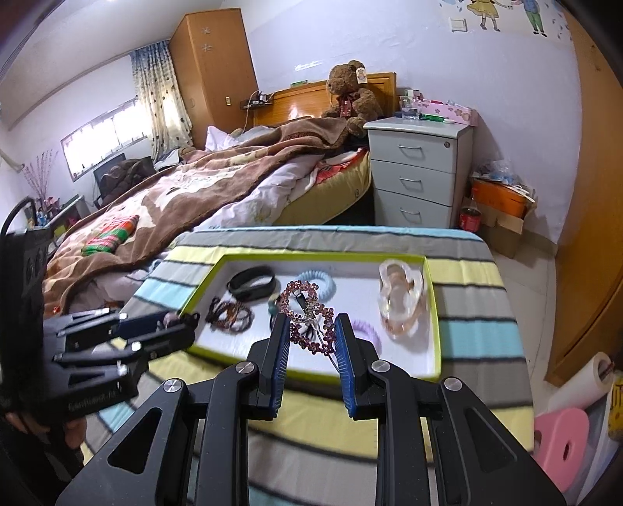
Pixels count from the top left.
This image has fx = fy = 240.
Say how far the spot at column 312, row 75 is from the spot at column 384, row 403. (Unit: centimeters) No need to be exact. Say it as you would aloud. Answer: one hundred ninety-eight centimetres
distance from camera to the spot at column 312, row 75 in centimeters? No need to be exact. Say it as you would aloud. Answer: one hundred forty-one centimetres
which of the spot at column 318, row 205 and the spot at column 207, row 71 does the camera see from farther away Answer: the spot at column 207, row 71
